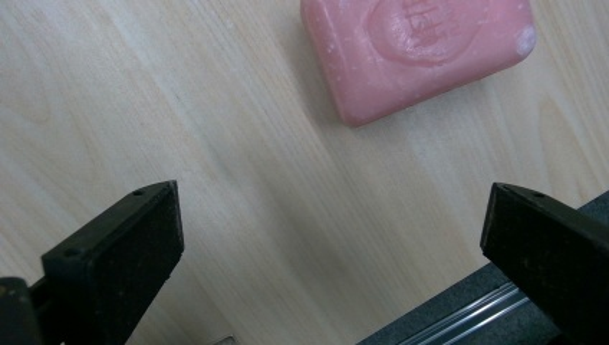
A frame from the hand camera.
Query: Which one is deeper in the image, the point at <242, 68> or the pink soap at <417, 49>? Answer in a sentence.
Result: Looking at the pink soap at <417, 49> and the point at <242, 68>, the one further back is the point at <242, 68>.
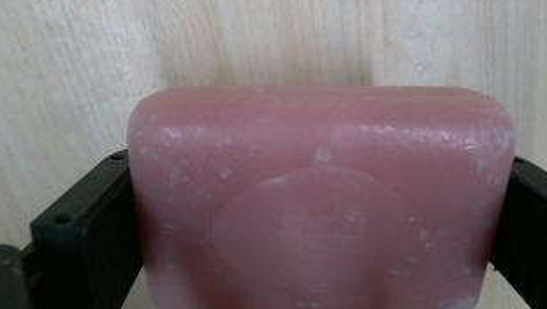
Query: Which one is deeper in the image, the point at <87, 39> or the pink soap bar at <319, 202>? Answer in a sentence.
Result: Looking at the pink soap bar at <319, 202> and the point at <87, 39>, the one further back is the point at <87, 39>.
